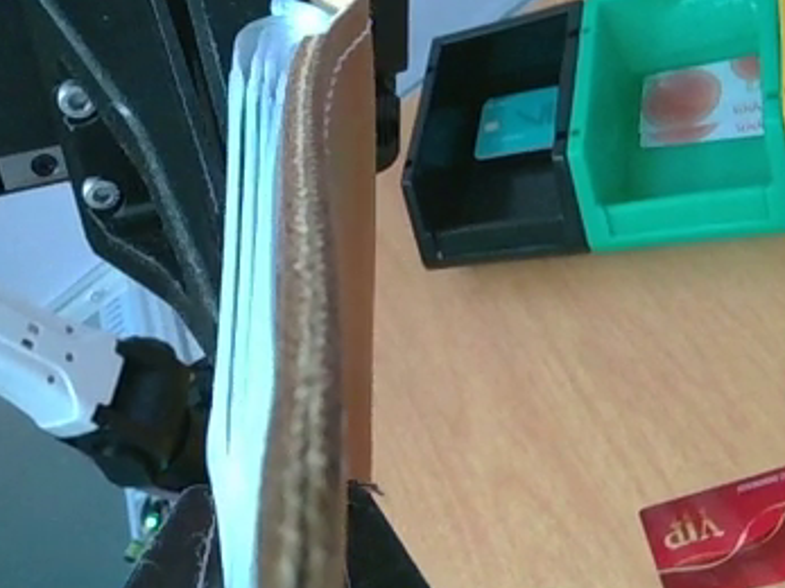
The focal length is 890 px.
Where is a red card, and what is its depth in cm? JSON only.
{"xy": [756, 530], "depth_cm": 44.8}
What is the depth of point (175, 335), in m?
0.800
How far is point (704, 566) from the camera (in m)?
0.453
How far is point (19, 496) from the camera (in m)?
0.807
